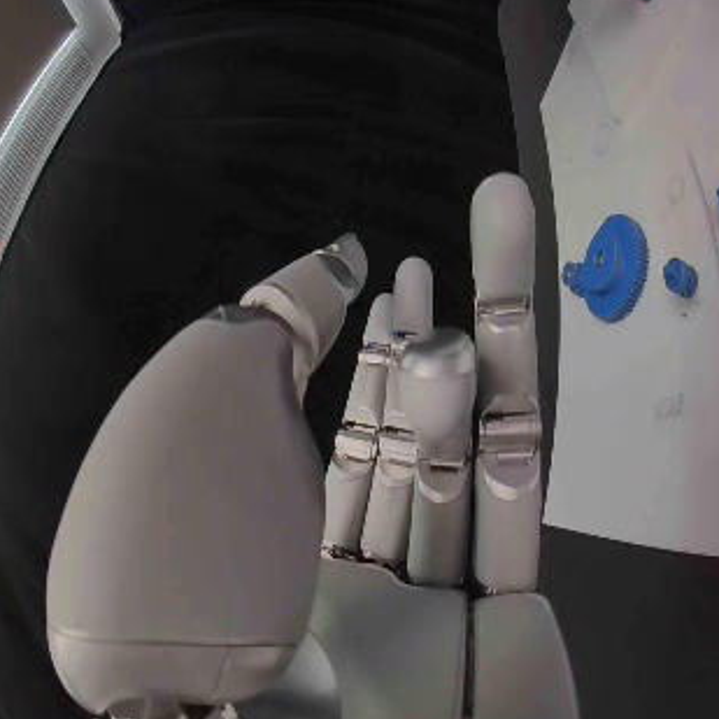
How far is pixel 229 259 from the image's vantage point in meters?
0.61

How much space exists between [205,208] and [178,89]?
1.454 ft

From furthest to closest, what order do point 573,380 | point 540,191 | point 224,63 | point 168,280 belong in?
point 224,63
point 168,280
point 540,191
point 573,380

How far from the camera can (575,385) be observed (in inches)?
9.13

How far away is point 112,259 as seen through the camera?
61.6 cm

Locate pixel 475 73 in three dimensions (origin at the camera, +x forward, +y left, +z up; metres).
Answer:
(0.748, -0.357, 0.642)

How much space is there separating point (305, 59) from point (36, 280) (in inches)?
37.91

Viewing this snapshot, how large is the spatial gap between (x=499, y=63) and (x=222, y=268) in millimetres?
926

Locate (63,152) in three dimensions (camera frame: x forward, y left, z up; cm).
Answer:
(70.8, 101.4, 62.3)

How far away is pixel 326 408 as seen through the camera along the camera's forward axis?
1.829 ft

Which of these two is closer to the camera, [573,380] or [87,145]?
[573,380]

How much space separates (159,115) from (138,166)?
0.16 meters

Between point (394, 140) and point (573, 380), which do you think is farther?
point (394, 140)

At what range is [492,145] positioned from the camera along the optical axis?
2.278 ft

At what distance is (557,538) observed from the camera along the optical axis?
0.699 feet

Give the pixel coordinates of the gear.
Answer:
[613,254]

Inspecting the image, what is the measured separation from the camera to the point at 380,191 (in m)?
0.65

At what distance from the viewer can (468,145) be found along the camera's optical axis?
691 millimetres
